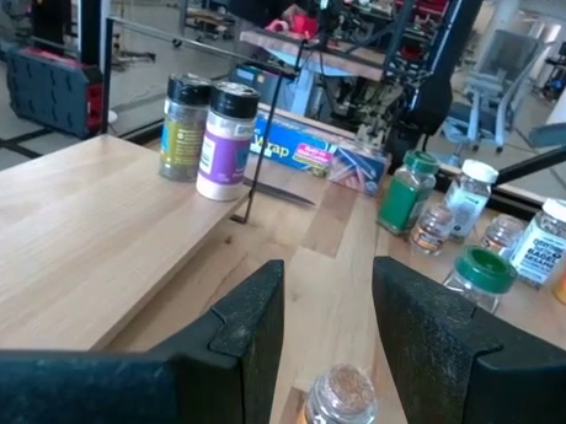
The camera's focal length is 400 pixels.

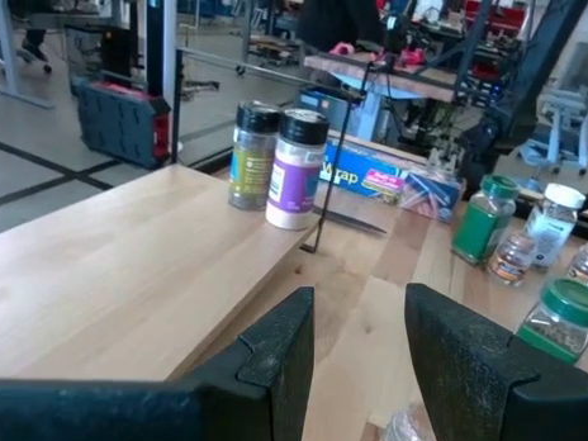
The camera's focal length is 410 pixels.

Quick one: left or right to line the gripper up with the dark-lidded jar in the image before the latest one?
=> right
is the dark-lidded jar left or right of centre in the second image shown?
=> right
